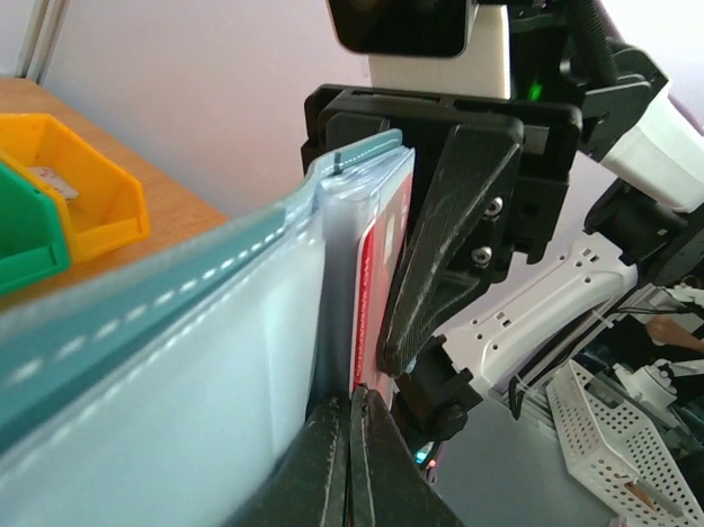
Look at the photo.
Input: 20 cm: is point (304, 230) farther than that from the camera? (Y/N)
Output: N
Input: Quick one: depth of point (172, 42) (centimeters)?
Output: About 68.5 cm from the camera.
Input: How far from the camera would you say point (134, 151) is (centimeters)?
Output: Roughly 75.6 cm from the viewpoint.
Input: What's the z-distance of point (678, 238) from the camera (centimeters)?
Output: It's 38.9 cm away.
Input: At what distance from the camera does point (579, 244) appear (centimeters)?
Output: It's about 44.2 cm away.
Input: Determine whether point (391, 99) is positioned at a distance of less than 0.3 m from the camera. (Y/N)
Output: Y
